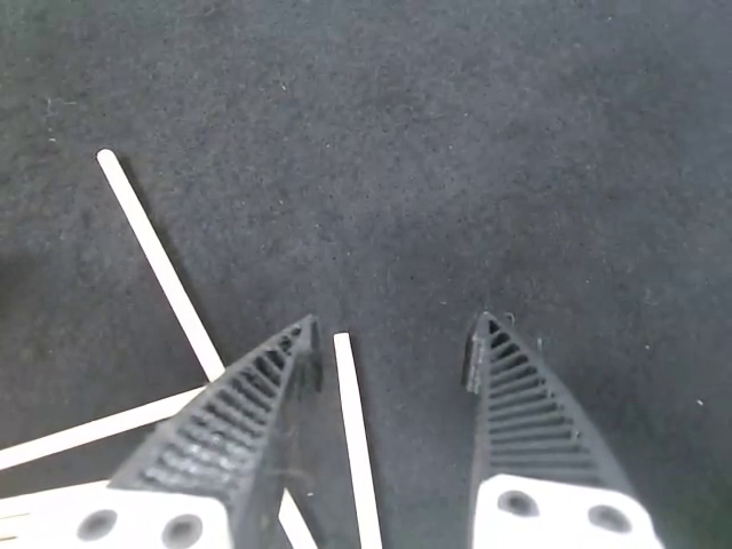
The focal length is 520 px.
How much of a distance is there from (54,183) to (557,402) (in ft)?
0.621

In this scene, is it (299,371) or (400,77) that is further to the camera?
(400,77)

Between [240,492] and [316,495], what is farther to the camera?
[316,495]

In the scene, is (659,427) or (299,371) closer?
(299,371)

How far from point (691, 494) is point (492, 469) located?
0.319ft

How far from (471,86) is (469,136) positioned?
1.8 cm

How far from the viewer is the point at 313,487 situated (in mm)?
159

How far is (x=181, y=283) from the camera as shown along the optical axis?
0.179m

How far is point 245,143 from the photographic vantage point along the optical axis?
186 mm

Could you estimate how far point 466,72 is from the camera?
7.01 inches

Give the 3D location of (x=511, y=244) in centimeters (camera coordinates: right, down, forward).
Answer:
(4.8, -0.7, 16.5)

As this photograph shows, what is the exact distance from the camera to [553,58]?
174 mm

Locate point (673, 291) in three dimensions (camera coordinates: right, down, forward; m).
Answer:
(0.093, 0.007, 0.155)

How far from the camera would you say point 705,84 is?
0.164 meters

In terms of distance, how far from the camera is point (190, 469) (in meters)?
0.085

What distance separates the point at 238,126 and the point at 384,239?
0.069 meters

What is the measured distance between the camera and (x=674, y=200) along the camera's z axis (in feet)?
0.524

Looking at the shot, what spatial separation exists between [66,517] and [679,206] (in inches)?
6.78

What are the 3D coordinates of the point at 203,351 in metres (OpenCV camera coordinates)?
(-0.051, 0.028, 0.171)

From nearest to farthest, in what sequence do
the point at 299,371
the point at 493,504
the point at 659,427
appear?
1. the point at 493,504
2. the point at 299,371
3. the point at 659,427

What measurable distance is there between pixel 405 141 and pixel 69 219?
0.126m

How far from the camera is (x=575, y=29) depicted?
0.174 metres

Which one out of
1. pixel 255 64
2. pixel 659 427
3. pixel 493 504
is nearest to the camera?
pixel 493 504
